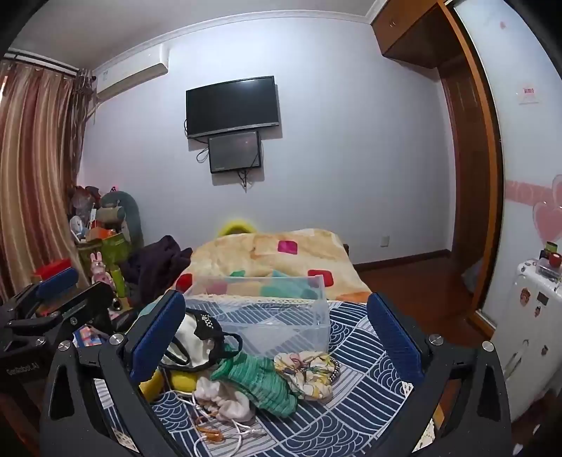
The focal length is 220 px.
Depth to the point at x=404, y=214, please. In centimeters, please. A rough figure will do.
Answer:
174 cm, roughly.
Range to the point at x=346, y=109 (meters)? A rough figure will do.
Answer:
1.51 m from the camera.
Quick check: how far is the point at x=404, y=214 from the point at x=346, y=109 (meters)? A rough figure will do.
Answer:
Roughly 1.06 m in a straight line.
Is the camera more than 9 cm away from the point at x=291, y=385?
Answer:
yes
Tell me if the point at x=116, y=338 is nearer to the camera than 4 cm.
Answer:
no
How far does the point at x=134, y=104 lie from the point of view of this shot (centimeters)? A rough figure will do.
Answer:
146 cm.
